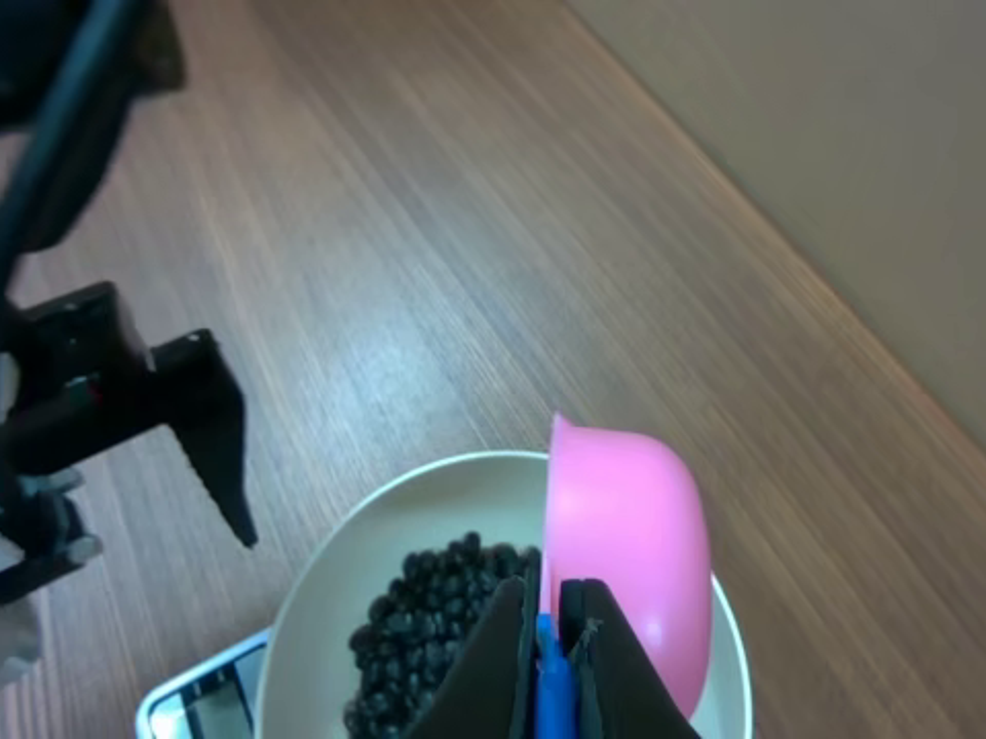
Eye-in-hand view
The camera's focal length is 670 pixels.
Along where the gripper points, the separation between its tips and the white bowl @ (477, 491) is 6.4in.
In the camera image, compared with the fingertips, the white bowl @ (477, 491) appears higher.
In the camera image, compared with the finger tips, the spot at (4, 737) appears lower.
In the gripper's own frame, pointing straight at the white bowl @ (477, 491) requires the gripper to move down.
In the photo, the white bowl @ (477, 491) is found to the left of the gripper.
